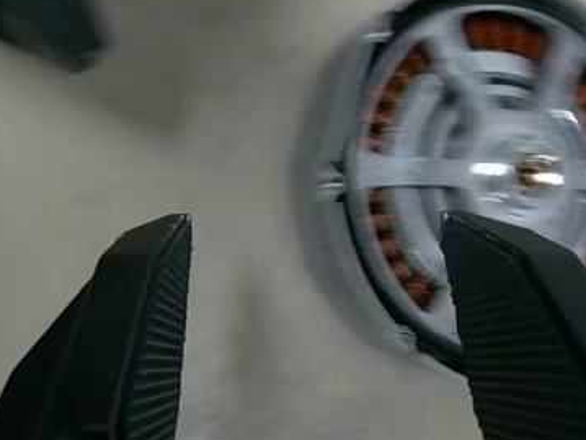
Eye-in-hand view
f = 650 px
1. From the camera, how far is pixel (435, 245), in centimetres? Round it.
14 cm
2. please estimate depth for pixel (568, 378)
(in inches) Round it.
3 in
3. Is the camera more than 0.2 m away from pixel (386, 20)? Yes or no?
No
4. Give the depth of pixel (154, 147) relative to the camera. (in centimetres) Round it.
14 cm
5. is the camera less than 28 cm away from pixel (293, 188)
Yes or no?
Yes
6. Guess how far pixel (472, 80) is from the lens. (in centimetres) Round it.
15 cm
